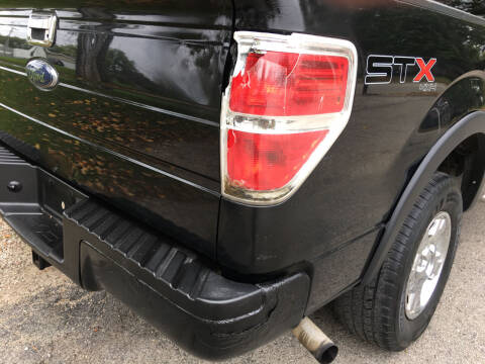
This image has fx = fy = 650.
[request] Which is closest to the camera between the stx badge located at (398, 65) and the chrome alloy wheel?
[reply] The stx badge.
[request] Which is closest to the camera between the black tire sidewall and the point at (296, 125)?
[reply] The point at (296, 125).
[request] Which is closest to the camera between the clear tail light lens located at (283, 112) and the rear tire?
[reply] The clear tail light lens.
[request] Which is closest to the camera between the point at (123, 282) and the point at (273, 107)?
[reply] The point at (273, 107).
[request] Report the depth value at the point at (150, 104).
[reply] Approximately 198 cm.
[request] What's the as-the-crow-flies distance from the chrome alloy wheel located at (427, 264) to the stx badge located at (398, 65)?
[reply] Approximately 102 cm.
